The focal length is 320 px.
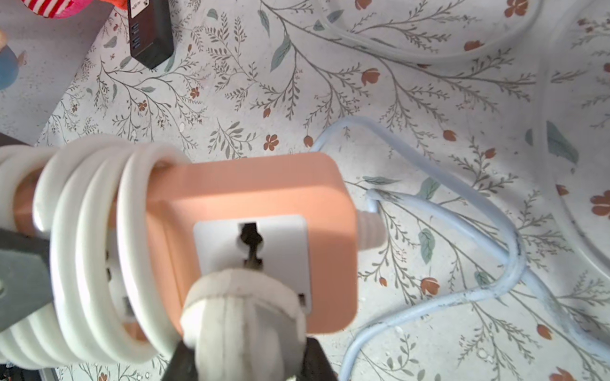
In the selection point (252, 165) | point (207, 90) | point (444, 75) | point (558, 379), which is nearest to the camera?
point (252, 165)

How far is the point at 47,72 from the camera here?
1.563 ft

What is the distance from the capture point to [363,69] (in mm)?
296

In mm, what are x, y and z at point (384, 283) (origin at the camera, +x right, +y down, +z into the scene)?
(57, 65, 257)

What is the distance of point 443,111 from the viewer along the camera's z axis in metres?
0.267

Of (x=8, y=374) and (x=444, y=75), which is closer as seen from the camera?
(x=444, y=75)

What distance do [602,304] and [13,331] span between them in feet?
0.956

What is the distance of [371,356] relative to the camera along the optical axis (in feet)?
0.820

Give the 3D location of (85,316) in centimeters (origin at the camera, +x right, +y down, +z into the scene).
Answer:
(-6.1, 3.3, 7.9)

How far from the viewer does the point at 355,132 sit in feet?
0.941

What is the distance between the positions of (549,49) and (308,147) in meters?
0.181

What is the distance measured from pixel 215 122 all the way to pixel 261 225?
11.11 inches

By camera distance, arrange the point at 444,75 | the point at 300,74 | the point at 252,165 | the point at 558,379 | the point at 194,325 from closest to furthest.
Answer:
1. the point at 194,325
2. the point at 252,165
3. the point at 558,379
4. the point at 444,75
5. the point at 300,74

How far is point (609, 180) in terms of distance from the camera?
0.228 m

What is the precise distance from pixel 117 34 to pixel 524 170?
0.530 metres

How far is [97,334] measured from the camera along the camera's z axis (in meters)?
0.081

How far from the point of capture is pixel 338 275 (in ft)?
0.320

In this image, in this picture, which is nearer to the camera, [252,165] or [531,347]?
[252,165]

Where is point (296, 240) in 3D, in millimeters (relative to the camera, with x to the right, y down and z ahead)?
(-3, 13, 91)

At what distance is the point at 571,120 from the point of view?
24.0cm

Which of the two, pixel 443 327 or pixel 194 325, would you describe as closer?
pixel 194 325

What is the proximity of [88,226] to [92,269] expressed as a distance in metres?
0.011

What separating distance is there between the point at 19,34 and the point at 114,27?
0.516ft
